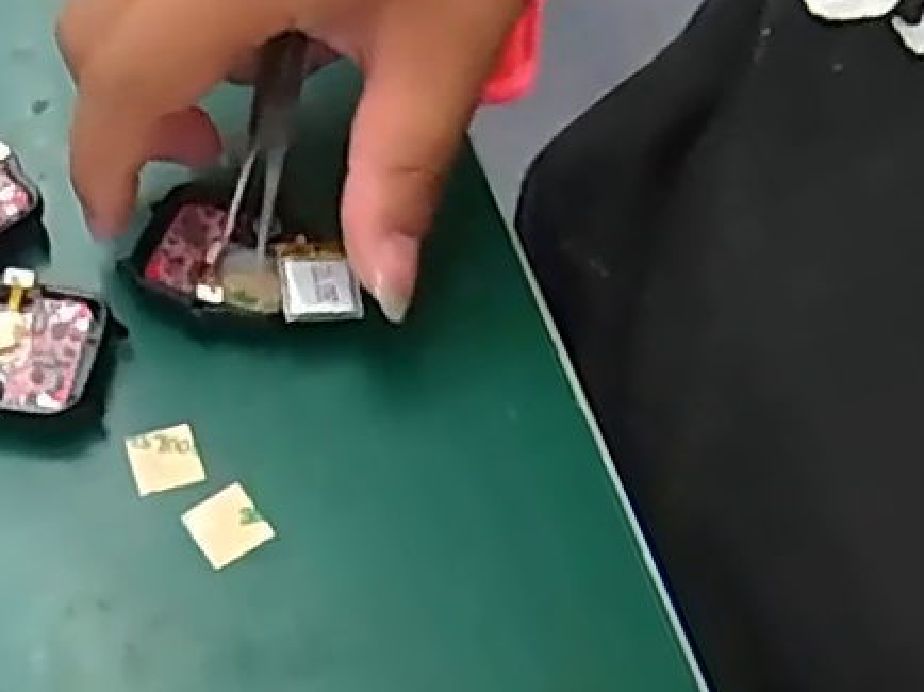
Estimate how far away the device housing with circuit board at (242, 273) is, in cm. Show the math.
Endpoints: (152, 205), (358, 319)
Real size ≈ 5.9 cm
Apparent size = √((358 - 152)² + (319 - 205)²) = 235 px
Focal length ≈ 1270 px
Depth = focal length · real size / apparent size = 1270 · 5.9 / 235 = 31.9 cm
